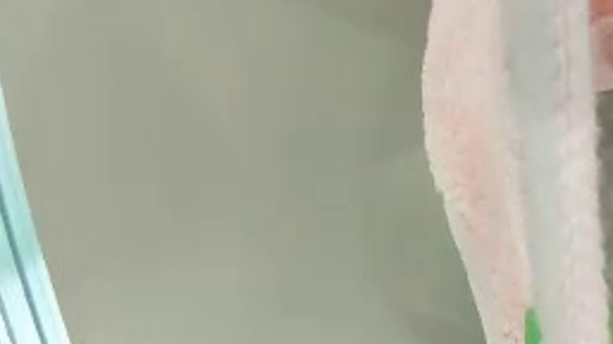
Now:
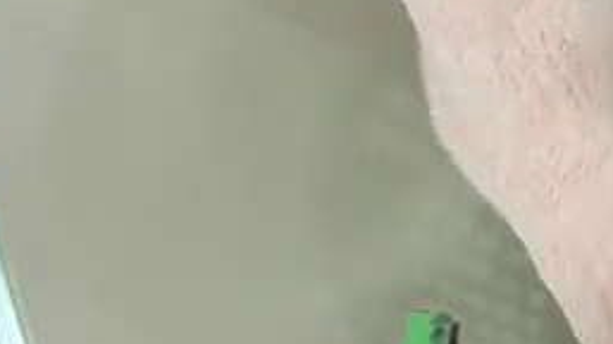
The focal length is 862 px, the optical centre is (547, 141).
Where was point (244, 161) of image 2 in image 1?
[285, 147]
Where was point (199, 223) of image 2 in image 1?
[237, 212]
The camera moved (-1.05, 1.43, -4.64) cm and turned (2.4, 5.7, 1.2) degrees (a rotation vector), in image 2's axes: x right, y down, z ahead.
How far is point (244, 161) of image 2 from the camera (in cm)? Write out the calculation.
In image 1: (285, 147)
Lens distortion: too large to triangulate
Depth: about 50.4 cm
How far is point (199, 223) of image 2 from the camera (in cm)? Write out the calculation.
In image 1: (237, 212)
Lens distortion: too large to triangulate
Depth: about 50.4 cm
